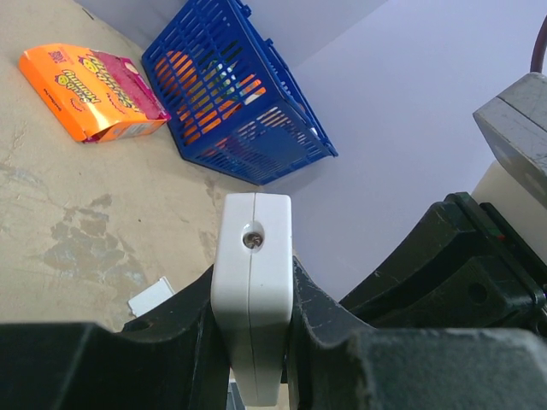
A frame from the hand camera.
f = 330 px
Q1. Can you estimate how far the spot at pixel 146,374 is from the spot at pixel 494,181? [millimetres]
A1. 160 mm

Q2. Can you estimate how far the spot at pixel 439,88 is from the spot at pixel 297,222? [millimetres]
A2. 469 mm

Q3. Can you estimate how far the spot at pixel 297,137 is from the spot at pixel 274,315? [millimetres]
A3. 576 mm

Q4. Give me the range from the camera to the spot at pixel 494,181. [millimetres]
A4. 150 mm

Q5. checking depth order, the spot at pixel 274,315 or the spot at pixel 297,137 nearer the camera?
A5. The spot at pixel 274,315

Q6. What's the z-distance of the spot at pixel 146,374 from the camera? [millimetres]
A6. 48 mm

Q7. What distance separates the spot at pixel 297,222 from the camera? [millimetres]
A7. 880 mm

